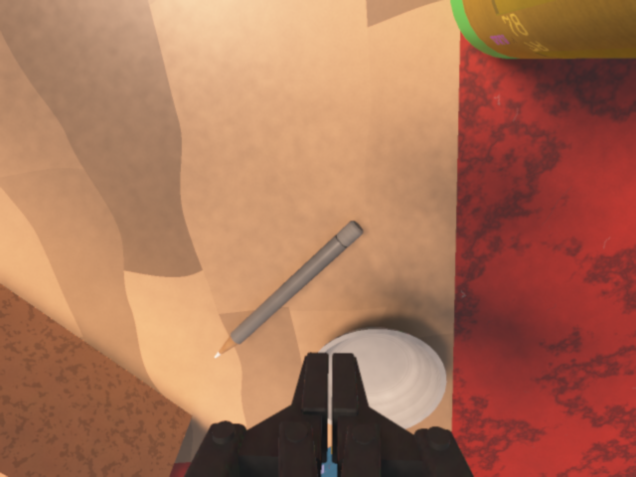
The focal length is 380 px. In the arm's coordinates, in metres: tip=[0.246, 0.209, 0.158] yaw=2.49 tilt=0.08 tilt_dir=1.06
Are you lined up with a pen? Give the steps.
Pen: at (293, 284)
Where the gripper would land: (329, 229)
Offset right in the picture ~ -0.020 m
Offset up in the picture ~ -0.029 m
Picture right, in the arm's axes = (cos(yaw), sin(yaw)) = (cos(2.49), sin(2.49)) = (-0.795, 0.606)
Picture up, in the arm's axes = (-sin(yaw), cos(yaw)) = (-0.606, -0.795)
Move = offset right * picture right + offset up * picture up = -0.020 * (-0.795, 0.606) + (-0.029) * (-0.606, -0.795) = (0.033, 0.011) m
Goal = tip + move = (0.246, 0.209) + (0.033, 0.011) = (0.279, 0.220) m
Distance to move = sqrt(0.033**2 + 0.011**2) = 0.035 m
Lined up (within 0.02 m)? 0.035 >= 0.02, so no
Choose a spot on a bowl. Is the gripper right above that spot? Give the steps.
Bowl: at (393, 373)
Where the gripper would land: (329, 229)
Offset right in the picture ~ 0.039 m
Offset up in the picture ~ -0.096 m
Picture right, in the arm's axes = (cos(yaw), sin(yaw)) = (cos(2.49), sin(2.49)) = (-0.795, 0.606)
Picture up, in the arm's axes = (-sin(yaw), cos(yaw)) = (-0.606, -0.795)
Move = offset right * picture right + offset up * picture up = 0.039 * (-0.795, 0.606) + (-0.096) * (-0.606, -0.795) = (0.027, 0.100) m
Goal = tip + move = (0.246, 0.209) + (0.027, 0.100) = (0.273, 0.309) m
Distance to move = sqrt(0.027**2 + 0.100**2) = 0.104 m
Lined up (within 0.02 m)? 0.104 >= 0.02, so no
